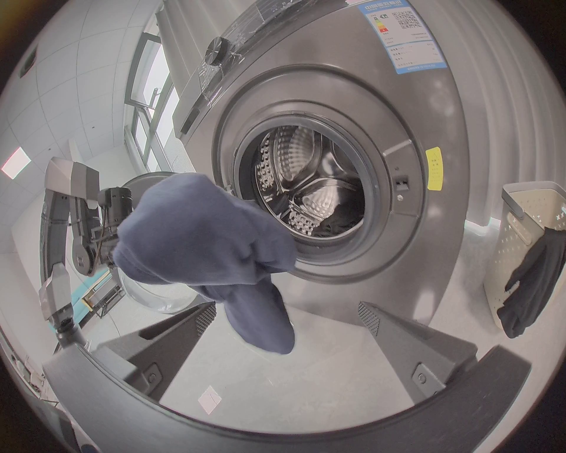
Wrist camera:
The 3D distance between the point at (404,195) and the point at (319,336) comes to 20.1 inches.
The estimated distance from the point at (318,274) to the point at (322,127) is 12.8 inches.
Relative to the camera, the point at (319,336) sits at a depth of 17.9 inches.
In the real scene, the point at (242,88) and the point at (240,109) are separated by 1.6 inches, point to point.
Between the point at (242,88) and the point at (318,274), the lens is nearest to the point at (242,88).
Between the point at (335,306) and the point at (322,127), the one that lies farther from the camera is the point at (335,306).
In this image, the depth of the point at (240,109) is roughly 9.4 inches.
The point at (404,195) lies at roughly 7.1 inches from the camera.
